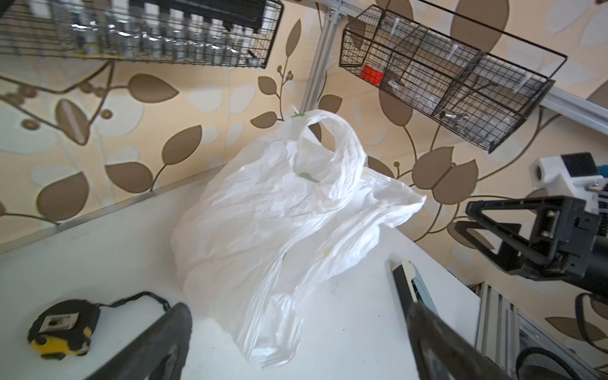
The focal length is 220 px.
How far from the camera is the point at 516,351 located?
0.491 meters

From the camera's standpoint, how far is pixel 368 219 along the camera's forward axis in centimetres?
21.7

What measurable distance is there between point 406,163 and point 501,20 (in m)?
0.330

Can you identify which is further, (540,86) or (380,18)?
(380,18)

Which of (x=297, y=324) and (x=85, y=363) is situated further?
(x=85, y=363)

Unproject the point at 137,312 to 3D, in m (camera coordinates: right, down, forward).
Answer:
(-0.266, 0.182, 0.339)

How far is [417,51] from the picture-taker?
508mm

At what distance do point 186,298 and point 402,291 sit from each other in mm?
444

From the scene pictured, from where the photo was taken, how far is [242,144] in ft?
2.172

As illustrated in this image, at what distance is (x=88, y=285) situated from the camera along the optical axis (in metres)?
0.343

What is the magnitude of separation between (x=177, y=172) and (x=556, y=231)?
656 millimetres

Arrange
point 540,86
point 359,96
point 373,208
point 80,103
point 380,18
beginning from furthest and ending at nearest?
point 359,96, point 380,18, point 540,86, point 80,103, point 373,208

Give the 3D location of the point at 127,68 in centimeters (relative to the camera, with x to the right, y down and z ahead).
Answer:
(-29.2, -18.7, 35.4)

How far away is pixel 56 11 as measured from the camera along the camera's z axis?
0.584 feet

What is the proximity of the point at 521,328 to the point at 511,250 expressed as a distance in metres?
0.416

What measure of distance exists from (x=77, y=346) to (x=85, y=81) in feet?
1.147

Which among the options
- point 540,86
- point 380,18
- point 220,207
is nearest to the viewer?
point 220,207

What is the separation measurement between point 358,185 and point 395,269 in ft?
1.263

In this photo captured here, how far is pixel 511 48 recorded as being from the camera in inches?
16.60

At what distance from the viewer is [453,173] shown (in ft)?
1.899

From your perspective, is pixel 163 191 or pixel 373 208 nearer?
pixel 373 208

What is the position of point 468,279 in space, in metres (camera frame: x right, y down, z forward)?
(0.485, 0.246, 0.644)

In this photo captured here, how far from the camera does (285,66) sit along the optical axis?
612 millimetres
